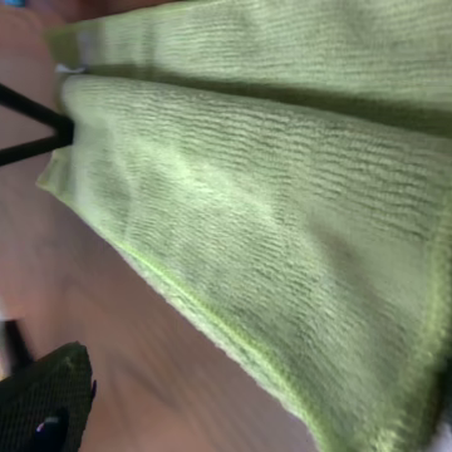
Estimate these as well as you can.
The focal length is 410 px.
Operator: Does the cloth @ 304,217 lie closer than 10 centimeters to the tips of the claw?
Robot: yes
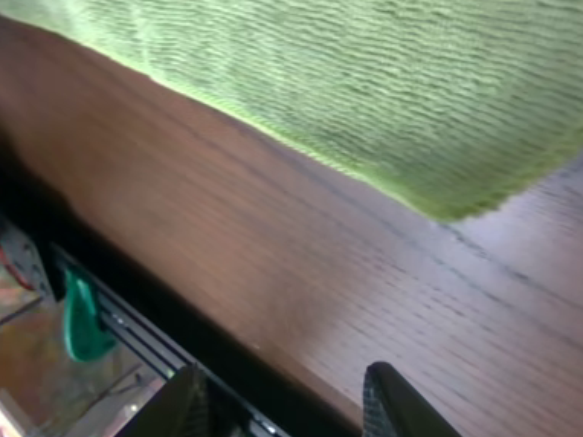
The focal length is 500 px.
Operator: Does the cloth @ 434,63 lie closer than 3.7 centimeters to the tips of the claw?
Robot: no
